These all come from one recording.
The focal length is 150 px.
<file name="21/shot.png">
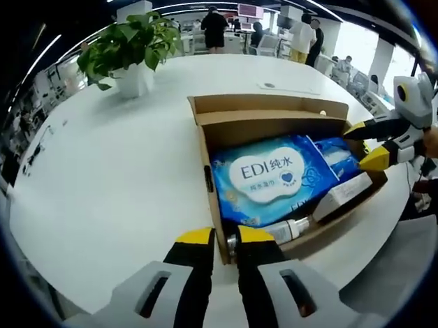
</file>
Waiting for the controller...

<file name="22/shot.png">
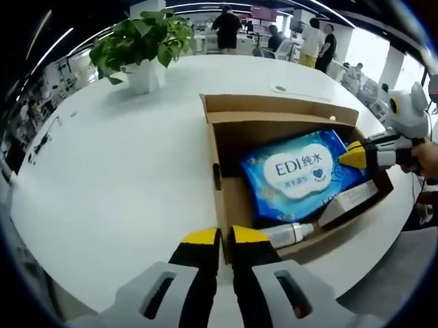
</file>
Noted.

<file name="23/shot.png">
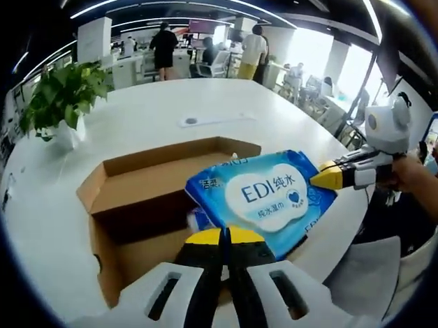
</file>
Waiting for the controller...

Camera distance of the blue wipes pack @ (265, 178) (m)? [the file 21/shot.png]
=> 0.188 m from the camera.
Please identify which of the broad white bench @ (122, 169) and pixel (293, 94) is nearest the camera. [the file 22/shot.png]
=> The broad white bench @ (122, 169) is closer.
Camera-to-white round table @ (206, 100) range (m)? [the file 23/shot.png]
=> It's about 0.637 m away.
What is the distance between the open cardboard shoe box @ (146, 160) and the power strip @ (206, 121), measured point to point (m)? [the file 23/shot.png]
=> About 0.271 m.
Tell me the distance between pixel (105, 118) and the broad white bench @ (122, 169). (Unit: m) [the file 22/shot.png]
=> Close to 0.268 m.
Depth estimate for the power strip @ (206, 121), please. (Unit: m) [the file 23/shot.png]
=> Roughly 0.507 m from the viewpoint.
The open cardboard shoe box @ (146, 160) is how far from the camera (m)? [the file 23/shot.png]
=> About 0.308 m.
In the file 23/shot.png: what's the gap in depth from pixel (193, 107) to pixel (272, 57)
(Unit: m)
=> 3.240 m behind.
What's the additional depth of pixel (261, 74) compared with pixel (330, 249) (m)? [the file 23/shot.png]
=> 2.610 m behind.
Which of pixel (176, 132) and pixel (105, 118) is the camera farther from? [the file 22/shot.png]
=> Pixel (105, 118) is further.
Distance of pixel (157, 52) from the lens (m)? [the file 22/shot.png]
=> Its depth is about 0.320 m.
